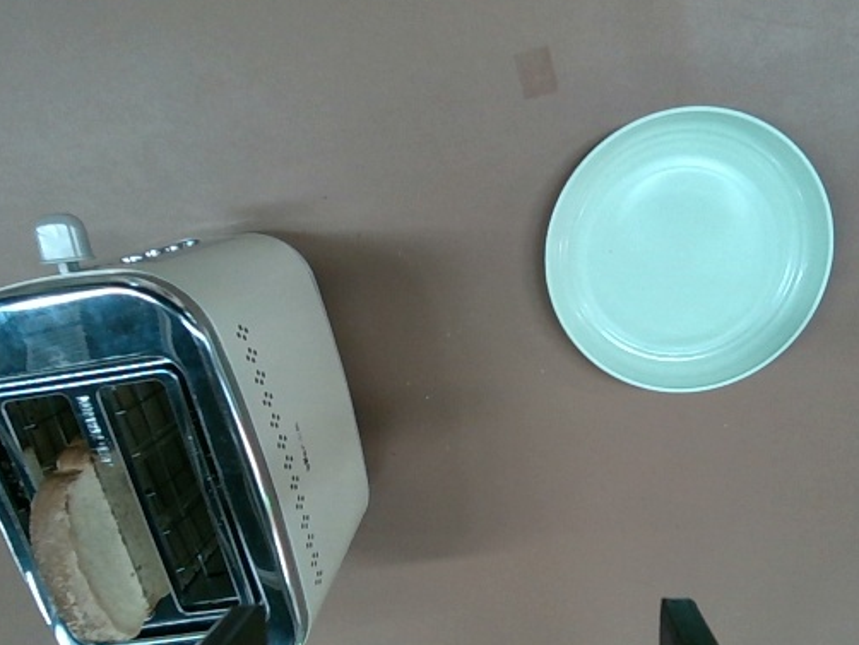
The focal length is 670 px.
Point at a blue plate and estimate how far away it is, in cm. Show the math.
Position in the image: (688, 238)
Edge pixels: (546, 248), (832, 248)
Span in pixels = 832 - 546 = 286 px
True span ≈ 20.1 cm
Distance = focal length × true span / span in pixels = 670 × 20.1 / 286 = 47.1 cm
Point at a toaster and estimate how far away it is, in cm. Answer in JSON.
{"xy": [180, 358], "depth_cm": 32.6}
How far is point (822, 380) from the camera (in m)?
0.515
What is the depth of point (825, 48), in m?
0.441
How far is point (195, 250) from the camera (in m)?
0.392
